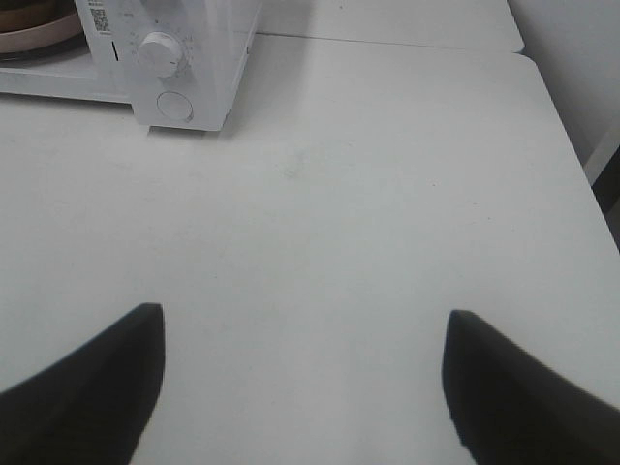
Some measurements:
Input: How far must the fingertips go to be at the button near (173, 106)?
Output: 43.0 cm
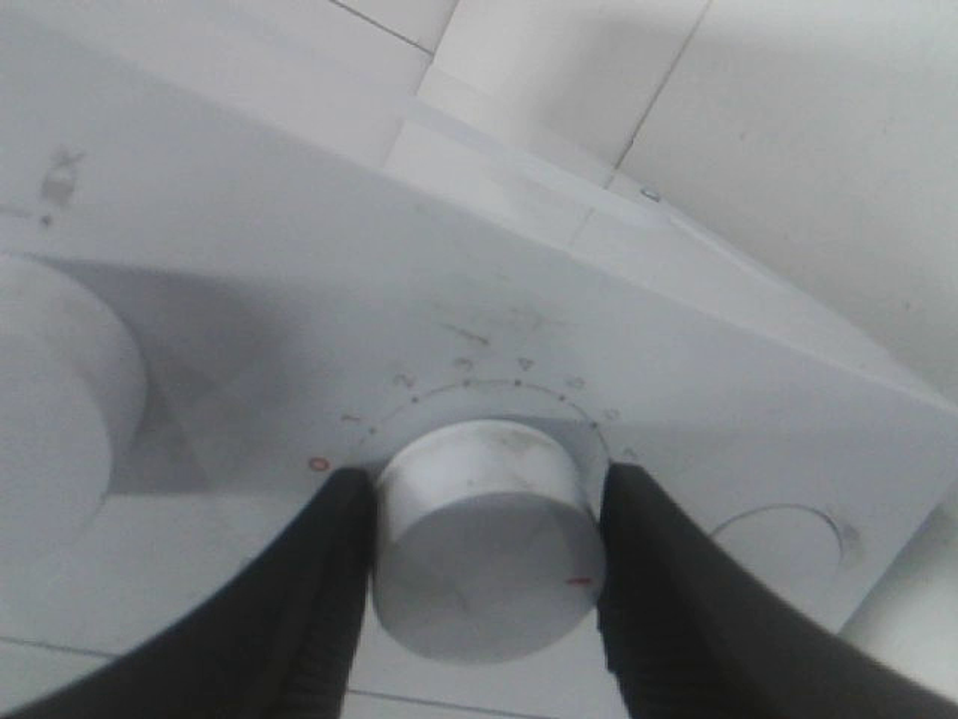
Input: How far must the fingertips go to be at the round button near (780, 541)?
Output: 6.2 cm
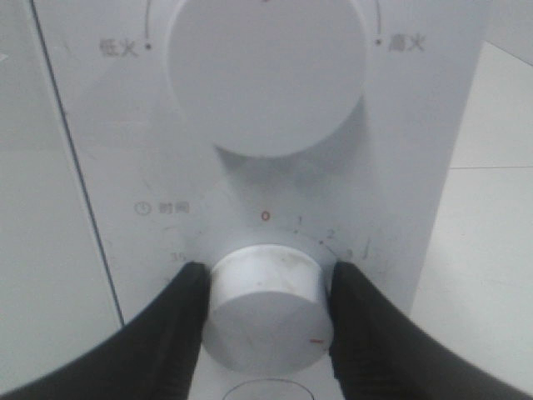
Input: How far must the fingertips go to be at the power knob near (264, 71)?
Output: 6.8 cm
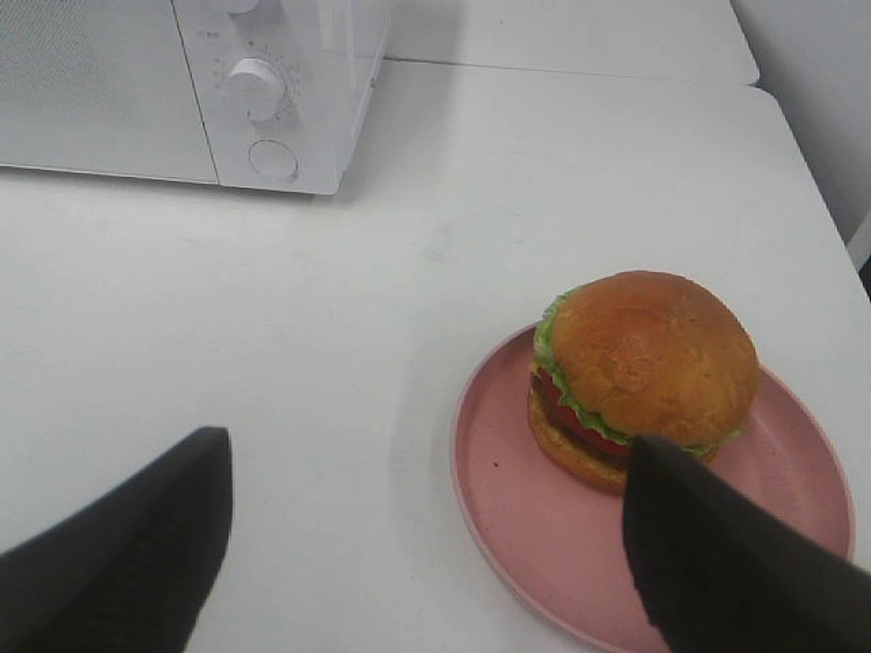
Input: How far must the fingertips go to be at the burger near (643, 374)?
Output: 22.2 cm
